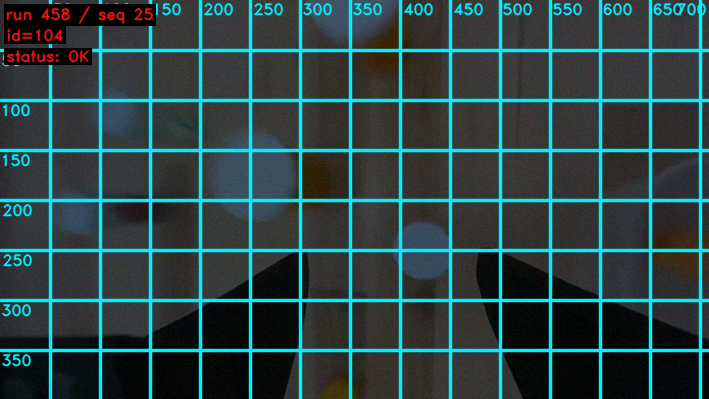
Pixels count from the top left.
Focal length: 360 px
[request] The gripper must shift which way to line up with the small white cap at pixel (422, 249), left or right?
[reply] right
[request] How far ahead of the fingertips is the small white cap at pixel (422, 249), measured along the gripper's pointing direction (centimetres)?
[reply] about 4.9 centimetres
